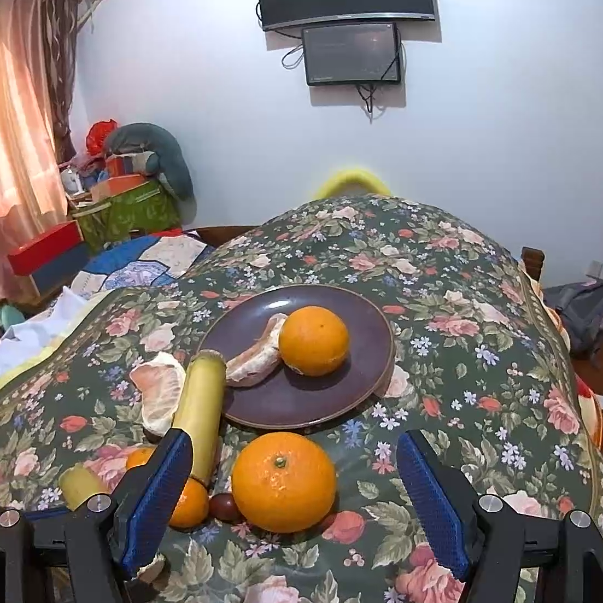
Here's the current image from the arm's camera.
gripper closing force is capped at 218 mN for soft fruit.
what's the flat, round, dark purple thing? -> a plate
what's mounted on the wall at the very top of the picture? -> it's a dark flat screen that looks like a tv.
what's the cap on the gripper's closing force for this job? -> 218 mN
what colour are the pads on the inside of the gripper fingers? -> dark blue
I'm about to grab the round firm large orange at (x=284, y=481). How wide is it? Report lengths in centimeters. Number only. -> 6.4
